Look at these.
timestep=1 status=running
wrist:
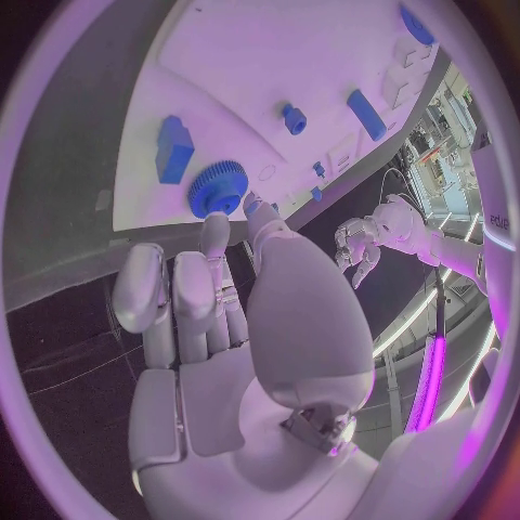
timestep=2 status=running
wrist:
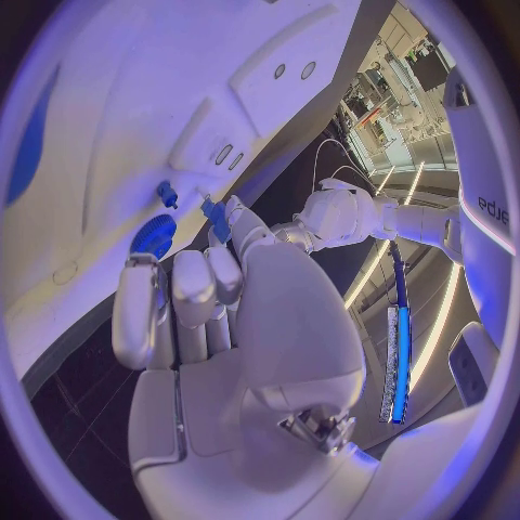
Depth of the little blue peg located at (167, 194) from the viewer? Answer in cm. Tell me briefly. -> 10.8 centimetres or so.
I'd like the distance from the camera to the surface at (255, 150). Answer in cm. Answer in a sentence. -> The depth is 20.2 centimetres.
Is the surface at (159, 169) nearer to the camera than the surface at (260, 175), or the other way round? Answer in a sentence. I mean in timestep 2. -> It looks like the surface at (159, 169) is nearer.
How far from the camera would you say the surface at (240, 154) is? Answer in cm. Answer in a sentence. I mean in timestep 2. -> It's about 16.6 centimetres away.
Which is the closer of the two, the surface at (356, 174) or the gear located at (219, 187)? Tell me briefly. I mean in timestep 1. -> The gear located at (219, 187), by the look of it.
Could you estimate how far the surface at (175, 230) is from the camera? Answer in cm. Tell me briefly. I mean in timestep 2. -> 16.5 centimetres, roughly.
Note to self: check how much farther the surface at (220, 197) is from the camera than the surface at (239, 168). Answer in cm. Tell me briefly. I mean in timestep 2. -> Something like 5.7 centimetres.
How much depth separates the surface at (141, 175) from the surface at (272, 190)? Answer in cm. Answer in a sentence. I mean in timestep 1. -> The gap is 13.5 centimetres.
